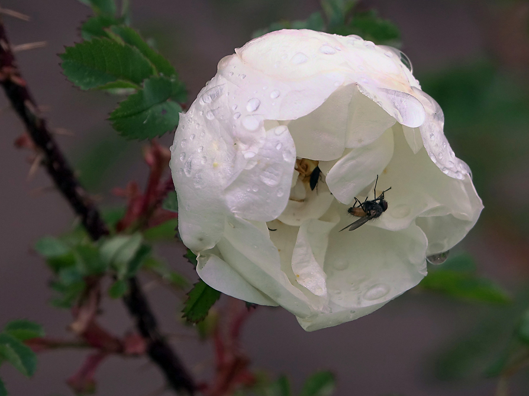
Now determine: the green leaf at column 105, row 64 or the white rose flower, which is farther from the camera? Tell me briefly.
The green leaf, I'd say.
Need depth of point column 196, row 177 from the camera. Tell me briefly.
Its depth is about 0.15m.
How far back from the lens is the black fly at column 368, row 208? Tell me briefly.
About 0.16m.
Which one is closer up, point column 13, row 336 or point column 278, row 72? Tell me briefly.
That's point column 278, row 72.
What's the camera depth reading for the rose petal at column 264, row 178? Tell me briefly.
Looks like 0.14m.
